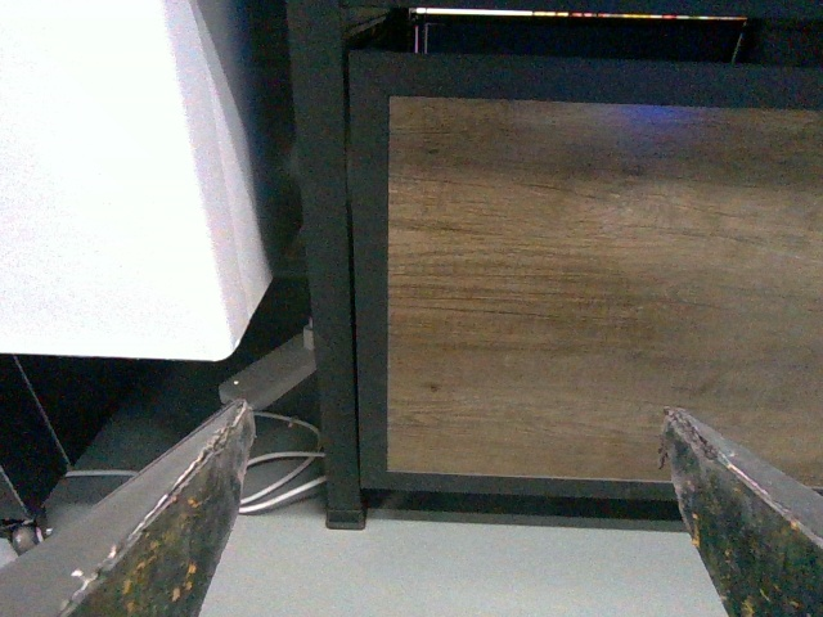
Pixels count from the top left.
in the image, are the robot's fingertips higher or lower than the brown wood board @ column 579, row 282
Lower.

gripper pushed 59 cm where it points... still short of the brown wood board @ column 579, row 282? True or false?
False.

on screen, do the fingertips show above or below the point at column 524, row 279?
Below.

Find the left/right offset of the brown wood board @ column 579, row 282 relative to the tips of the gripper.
Right: 135 mm.

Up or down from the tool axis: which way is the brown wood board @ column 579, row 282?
Down.

